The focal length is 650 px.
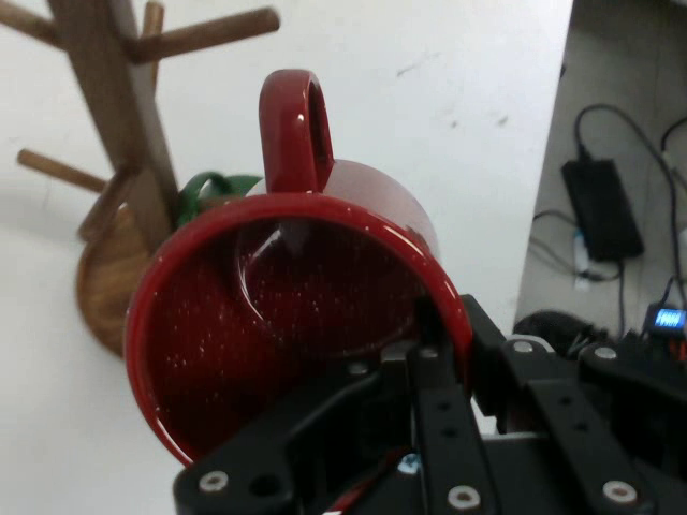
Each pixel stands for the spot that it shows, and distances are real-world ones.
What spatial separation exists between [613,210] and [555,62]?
0.676 meters

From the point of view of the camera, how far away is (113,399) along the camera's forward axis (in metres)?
0.453

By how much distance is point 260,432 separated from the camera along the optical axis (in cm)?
12.3

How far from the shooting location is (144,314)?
0.170 m

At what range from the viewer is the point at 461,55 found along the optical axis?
24.89 inches

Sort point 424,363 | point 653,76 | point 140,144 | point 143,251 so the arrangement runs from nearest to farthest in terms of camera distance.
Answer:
point 424,363
point 140,144
point 143,251
point 653,76

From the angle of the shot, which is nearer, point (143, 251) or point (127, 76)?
point (127, 76)

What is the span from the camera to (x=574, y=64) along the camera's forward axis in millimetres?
1400

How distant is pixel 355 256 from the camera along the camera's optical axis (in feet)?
0.752

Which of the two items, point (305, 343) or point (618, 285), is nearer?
point (305, 343)

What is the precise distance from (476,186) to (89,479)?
383 millimetres

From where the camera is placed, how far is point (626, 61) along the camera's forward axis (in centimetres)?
142.9

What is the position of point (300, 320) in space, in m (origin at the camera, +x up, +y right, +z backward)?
(-0.024, -0.016, -0.239)

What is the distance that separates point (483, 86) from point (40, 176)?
398mm

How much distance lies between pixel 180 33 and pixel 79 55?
1.42 inches

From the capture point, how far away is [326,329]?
240mm

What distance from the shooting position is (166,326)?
191 mm

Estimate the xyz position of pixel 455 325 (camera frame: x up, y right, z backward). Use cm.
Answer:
(-1.8, 2.8, -16.6)

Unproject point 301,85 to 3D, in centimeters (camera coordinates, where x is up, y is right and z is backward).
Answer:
(4.7, -1.2, -17.7)

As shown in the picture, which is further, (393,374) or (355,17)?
(355,17)

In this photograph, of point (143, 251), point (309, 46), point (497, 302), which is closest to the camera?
point (143, 251)

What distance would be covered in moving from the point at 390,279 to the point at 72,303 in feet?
1.052

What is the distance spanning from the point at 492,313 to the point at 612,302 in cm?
75.9
